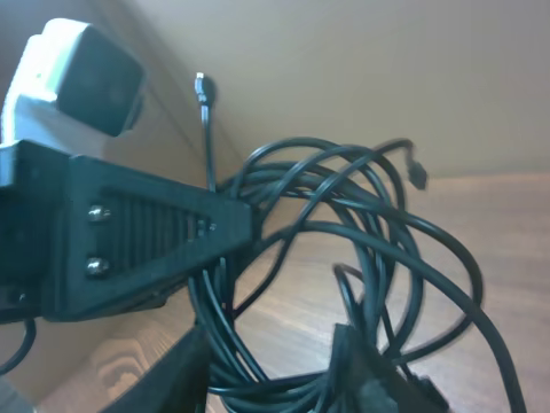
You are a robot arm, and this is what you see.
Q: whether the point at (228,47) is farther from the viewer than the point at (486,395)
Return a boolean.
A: true
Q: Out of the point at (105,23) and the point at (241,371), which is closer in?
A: point at (241,371)
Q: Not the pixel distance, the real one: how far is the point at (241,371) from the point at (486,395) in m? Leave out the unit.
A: 0.333
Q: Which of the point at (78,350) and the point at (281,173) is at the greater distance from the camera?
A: point at (78,350)
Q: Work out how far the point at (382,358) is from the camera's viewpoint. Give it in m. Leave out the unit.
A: 0.072
